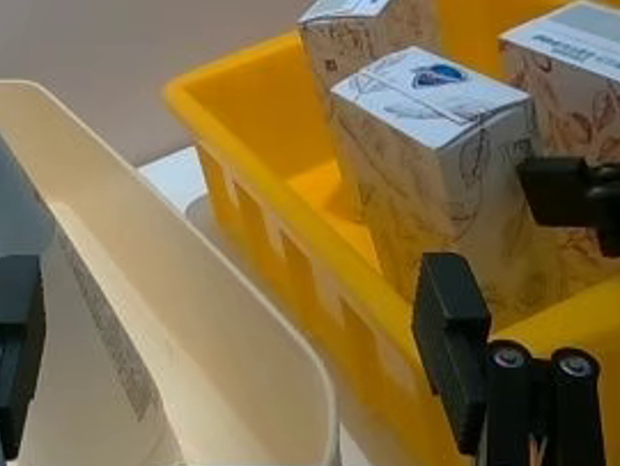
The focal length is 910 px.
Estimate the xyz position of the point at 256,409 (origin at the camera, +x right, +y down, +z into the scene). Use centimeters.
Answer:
(-1.9, 5.8, 30.9)

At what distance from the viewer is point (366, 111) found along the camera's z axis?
0.921ft

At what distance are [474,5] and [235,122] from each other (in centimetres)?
13.5

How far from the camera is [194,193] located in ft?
1.553

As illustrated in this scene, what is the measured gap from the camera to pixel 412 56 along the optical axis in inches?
11.63

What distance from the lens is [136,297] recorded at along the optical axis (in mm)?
392

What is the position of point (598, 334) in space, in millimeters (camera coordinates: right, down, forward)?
(68, 23, 229)

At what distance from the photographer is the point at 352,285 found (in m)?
0.262

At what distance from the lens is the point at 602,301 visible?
236 millimetres

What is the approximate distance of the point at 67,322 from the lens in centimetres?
23.9

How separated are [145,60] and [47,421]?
0.276 meters

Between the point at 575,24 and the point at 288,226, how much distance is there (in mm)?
113

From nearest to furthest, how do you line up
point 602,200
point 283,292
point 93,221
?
point 602,200, point 283,292, point 93,221

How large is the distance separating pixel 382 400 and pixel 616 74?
12.4 cm

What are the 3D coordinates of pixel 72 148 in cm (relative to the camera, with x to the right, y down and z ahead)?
(-10.9, -3.9, 40.4)

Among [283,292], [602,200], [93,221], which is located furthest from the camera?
[93,221]

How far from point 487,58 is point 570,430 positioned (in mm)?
338

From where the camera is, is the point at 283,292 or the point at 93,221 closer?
the point at 283,292

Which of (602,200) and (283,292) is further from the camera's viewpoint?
(283,292)

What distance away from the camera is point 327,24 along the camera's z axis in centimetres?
35.1

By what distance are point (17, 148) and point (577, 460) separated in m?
0.366

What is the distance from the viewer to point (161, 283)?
0.357 m
